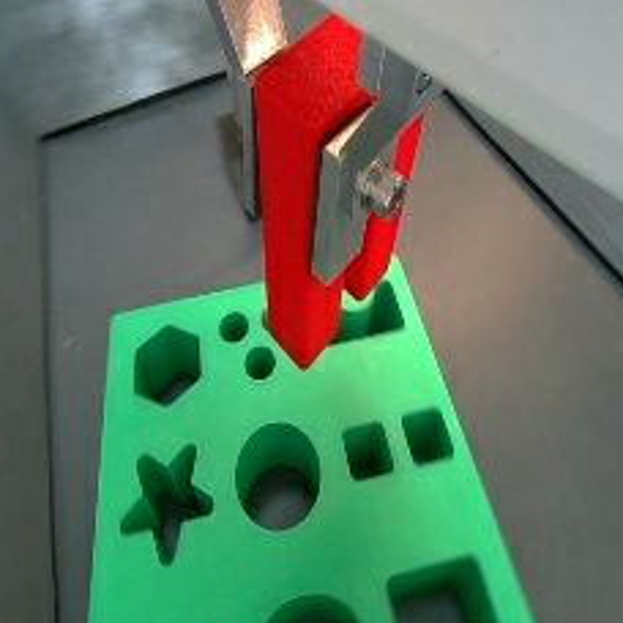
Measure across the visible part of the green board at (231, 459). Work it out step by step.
True span ≈ 23.1 cm
Edges: (102, 459), (471, 459)
Apparent span = 471 − 102 = 369 px
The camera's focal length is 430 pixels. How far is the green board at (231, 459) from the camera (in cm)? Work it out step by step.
Distance from the camera = focal length × true span / apparent span = 430 × 23.1 / 369 = 26.9 cm
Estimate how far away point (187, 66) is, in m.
0.571
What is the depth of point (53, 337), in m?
0.389
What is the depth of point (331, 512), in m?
0.249
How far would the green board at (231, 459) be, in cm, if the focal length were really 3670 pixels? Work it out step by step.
Distance from the camera = focal length × true span / apparent span = 3670 × 23.1 / 369 = 229.7 cm
